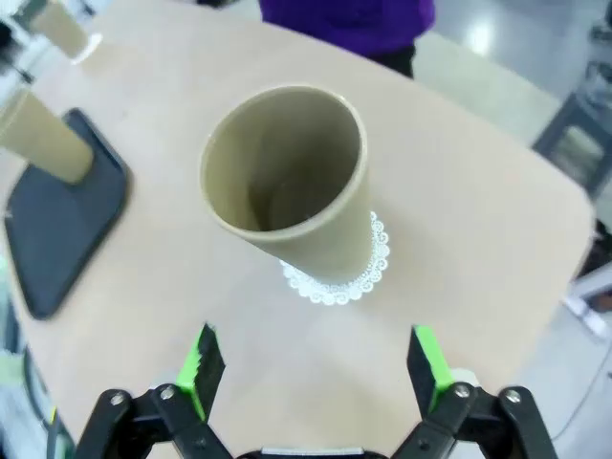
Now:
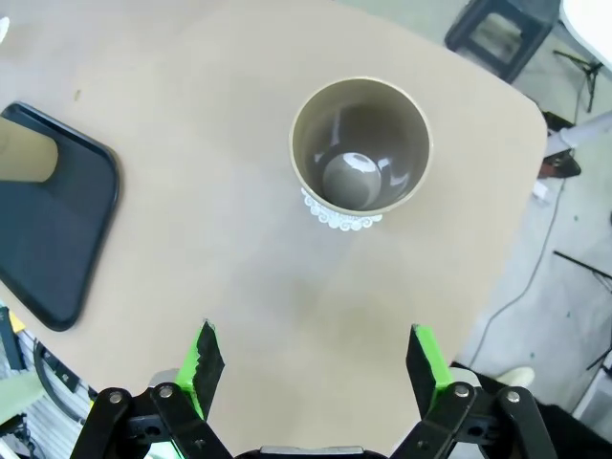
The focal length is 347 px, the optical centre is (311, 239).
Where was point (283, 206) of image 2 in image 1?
[257, 258]
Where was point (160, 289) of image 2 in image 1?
[123, 311]
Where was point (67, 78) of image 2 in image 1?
[121, 100]
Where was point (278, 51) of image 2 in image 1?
hidden
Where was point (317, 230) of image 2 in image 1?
[284, 293]
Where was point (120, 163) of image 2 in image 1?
[132, 182]
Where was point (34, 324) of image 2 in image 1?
[21, 306]
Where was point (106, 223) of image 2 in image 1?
[102, 234]
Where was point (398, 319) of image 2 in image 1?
[351, 424]
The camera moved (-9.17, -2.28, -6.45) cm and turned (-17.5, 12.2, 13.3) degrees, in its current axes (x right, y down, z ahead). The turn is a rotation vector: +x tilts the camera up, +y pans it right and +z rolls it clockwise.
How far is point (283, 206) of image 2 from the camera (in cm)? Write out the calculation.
Match in image 1: (257, 258)
Lens distortion: small
Corrected for the turn = (257, 258) rotated by (17.5, -12.2, -13.3) degrees = (169, 171)
Shift in x = 169 - 283 = -114 px
Pixels from centre = 169 - 311 = -142 px
Depth = (focal length · move right - pixels from centre · move ahead) / shift = (347 · (-9.17) - (-142) · (-6.45)) / (-114) = (-3181.99 - 915.9) / (-114) = -4097.89 / (-114) = 35.9 cm
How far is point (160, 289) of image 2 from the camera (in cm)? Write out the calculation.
Match in image 1: (123, 311)
Lens distortion: too large to triangulate
Depth by eye ≈ 37.3 cm
